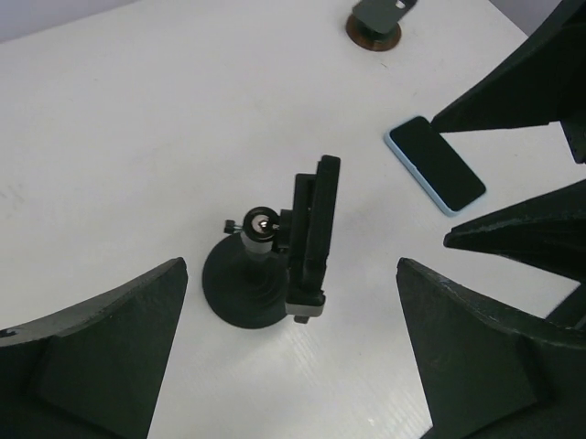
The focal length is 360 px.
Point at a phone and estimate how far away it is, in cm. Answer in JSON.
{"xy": [435, 165], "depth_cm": 48.5}
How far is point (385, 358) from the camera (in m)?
0.390
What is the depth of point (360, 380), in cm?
37.8
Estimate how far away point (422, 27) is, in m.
0.605
